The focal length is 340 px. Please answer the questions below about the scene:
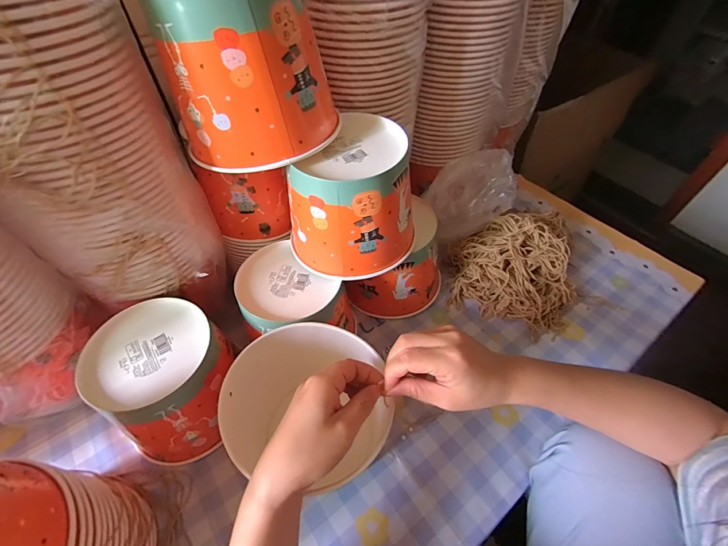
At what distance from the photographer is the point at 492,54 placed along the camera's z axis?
467 mm

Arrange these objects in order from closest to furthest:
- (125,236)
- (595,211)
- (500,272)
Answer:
(125,236) < (500,272) < (595,211)

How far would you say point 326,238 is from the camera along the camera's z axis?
380 millimetres

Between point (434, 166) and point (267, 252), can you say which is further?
point (434, 166)

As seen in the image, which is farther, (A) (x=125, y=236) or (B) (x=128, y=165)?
(A) (x=125, y=236)

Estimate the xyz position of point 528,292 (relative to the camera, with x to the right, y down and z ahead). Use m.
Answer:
(0.256, 0.030, 0.530)

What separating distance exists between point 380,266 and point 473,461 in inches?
10.41

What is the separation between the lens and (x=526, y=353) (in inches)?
20.41

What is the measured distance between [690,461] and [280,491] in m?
0.34

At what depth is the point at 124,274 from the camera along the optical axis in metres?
0.37

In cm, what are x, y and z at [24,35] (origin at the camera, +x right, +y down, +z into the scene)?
(-21.9, -15.3, 22.0)

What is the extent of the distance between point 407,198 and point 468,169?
179 mm

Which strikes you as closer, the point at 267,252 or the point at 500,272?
the point at 267,252

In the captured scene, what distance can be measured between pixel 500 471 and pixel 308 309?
0.30m

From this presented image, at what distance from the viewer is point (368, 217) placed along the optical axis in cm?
35.8

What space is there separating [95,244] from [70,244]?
0.02 meters

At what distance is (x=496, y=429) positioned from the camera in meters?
0.44

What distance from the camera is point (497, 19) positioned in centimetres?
43.0

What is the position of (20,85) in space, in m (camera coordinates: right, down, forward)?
(-0.236, -0.129, 0.235)

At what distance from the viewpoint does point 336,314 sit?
16.94 inches

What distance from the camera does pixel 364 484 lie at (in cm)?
40.1

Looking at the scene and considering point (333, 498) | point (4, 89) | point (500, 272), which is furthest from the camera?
point (500, 272)

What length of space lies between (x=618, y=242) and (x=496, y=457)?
0.52m
